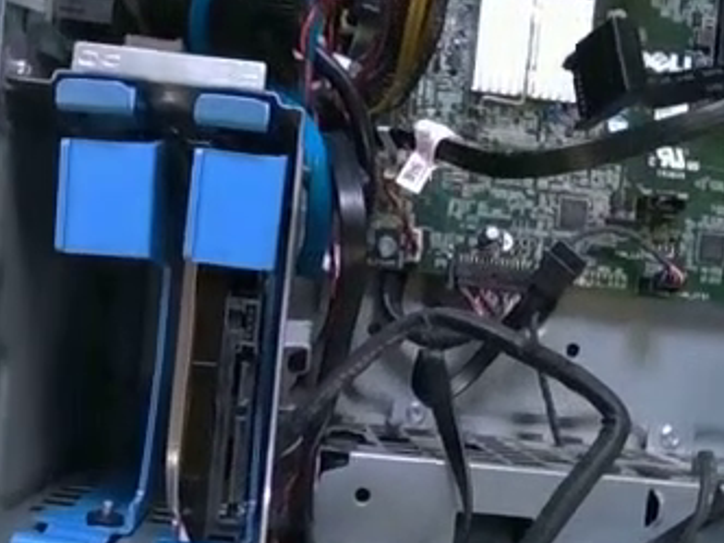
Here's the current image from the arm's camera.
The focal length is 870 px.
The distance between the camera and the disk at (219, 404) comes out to 7.9 inches.
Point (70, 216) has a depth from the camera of 7.7 inches.
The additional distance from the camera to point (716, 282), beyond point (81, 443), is 2.1 inches.
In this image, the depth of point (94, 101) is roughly 7.6 inches.
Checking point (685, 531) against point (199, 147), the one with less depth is point (199, 147).
